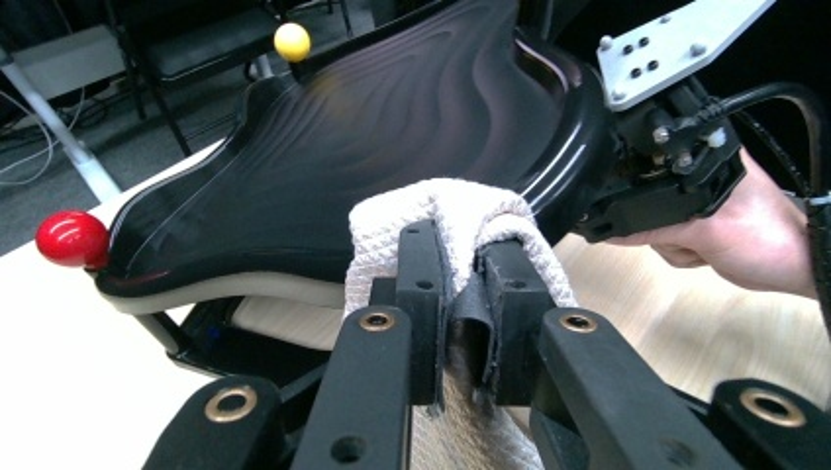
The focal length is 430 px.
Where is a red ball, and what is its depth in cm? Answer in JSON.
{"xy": [73, 237], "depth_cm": 22.1}
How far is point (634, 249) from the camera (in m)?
0.384
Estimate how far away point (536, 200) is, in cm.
13.7
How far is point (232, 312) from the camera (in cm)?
35.0
